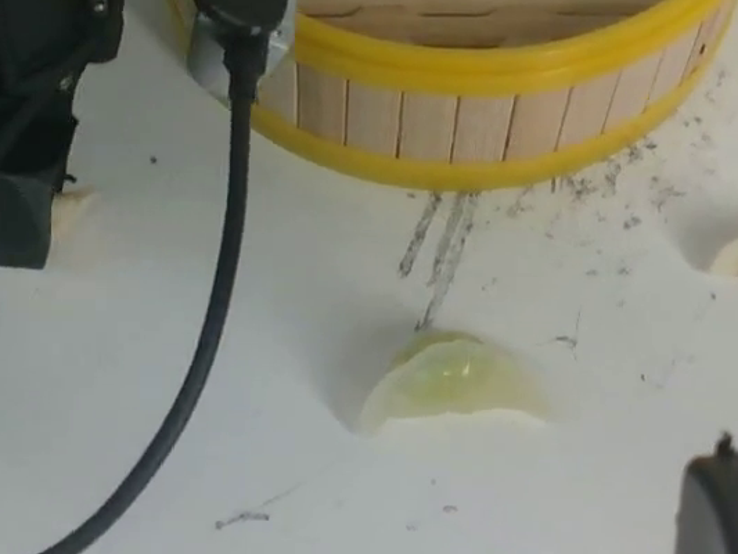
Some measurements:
What is the depth value of the spot at (583,382)? 41.7 cm.
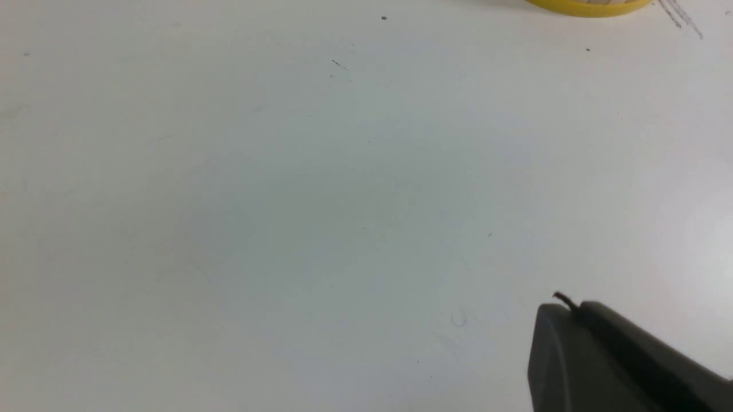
What is the depth value of the spot at (228,80)? 39.1 cm.
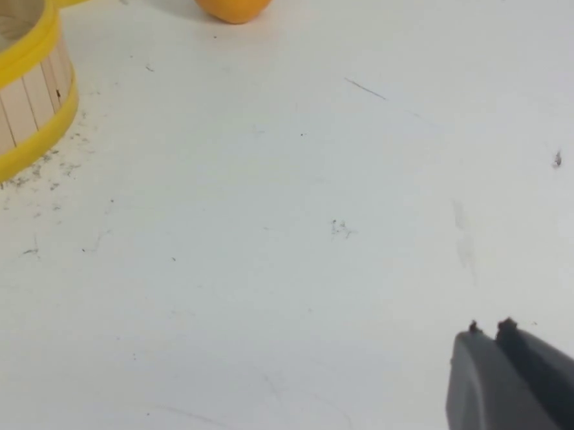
What is the depth value of the spot at (350,103)? 42.0 cm.
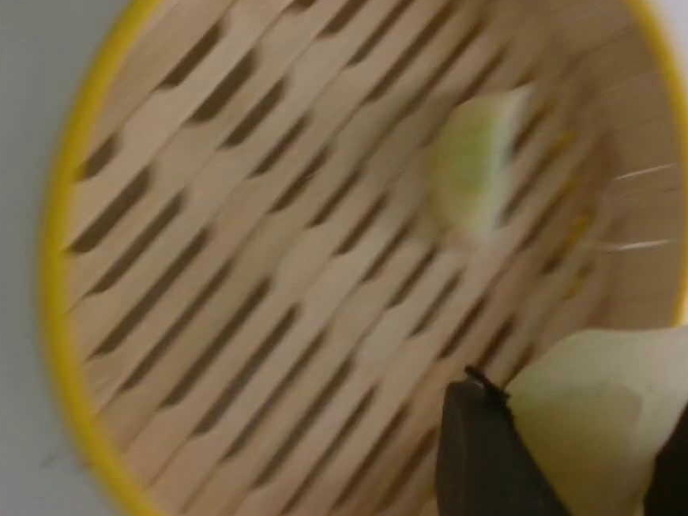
What is the depth value of the spot at (595,343)? 12.6 cm.
